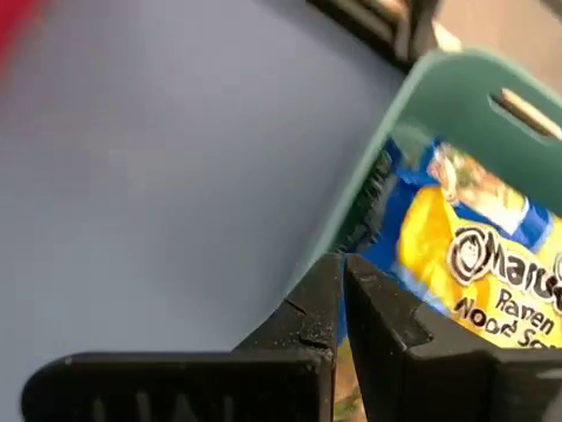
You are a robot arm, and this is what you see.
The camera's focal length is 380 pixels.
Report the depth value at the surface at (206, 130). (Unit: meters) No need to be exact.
0.22 metres from the camera.

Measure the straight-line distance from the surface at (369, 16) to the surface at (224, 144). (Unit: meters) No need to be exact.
It's about 0.12 metres.

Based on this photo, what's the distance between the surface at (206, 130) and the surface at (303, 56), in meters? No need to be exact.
That's roughly 0.07 metres.

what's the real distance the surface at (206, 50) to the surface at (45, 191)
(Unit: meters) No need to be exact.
Estimated: 0.12 metres.

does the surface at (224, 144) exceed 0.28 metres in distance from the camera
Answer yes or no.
no

